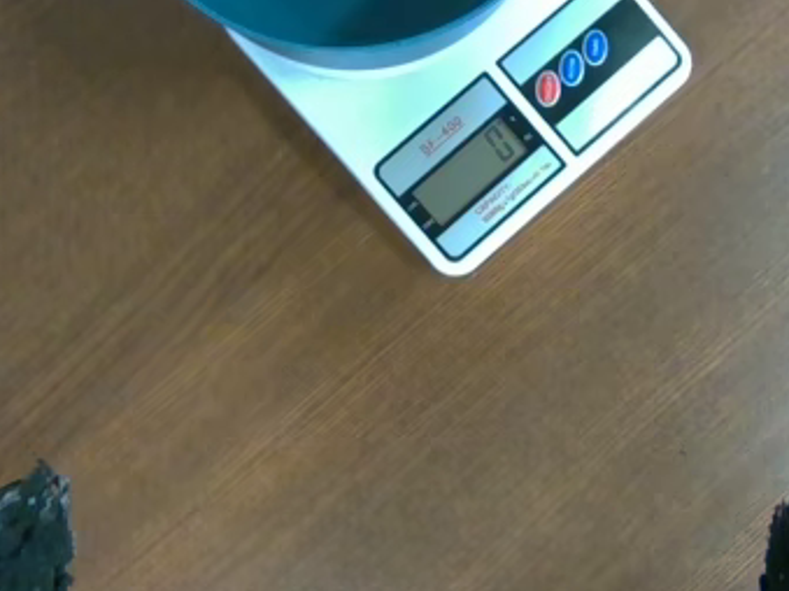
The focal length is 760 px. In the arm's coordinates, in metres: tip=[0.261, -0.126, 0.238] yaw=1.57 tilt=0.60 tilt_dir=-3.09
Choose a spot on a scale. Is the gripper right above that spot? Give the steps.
Scale: at (468, 129)
Spot straight below the gripper: (445, 414)
Error right in the image ~ 0.009 m
Error up in the image ~ 0.125 m
Image right, in the arm's axes = (cos(yaw), sin(yaw)) = (cos(1.57), sin(1.57)) = (0.001, 1.000)
Image up, in the arm's axes = (-sin(yaw), cos(yaw)) = (-1.000, 0.001)
Move = error right * image right + error up * image up = 0.009 * (0.001, 1.000) + 0.125 * (-1.000, 0.001) = (-0.125, 0.009) m
Goal = tip + move = (0.261, -0.126) + (-0.125, 0.009) = (0.136, -0.117) m
Length of the move = sqrt((-0.125)**2 + 0.009**2) = 0.125 m
Lined up (within 0.02 m)? 0.125 >= 0.02, so no
